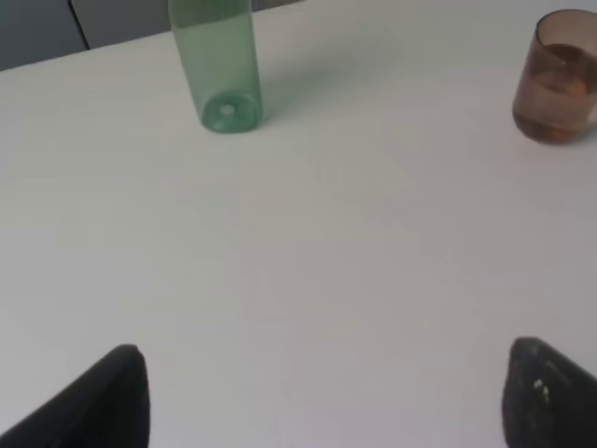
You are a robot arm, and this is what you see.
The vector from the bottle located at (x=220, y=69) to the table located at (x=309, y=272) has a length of 0.183m.
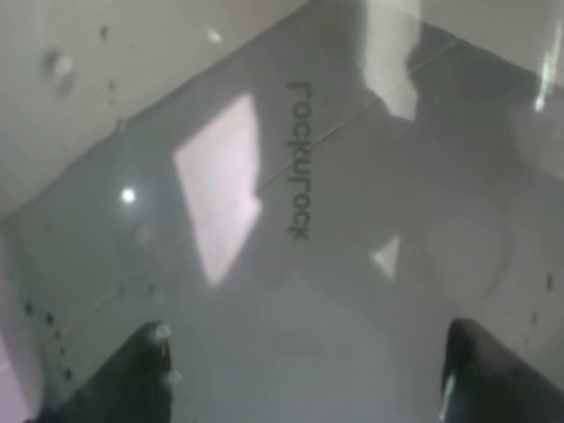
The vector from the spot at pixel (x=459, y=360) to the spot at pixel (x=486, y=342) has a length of 0.008m.
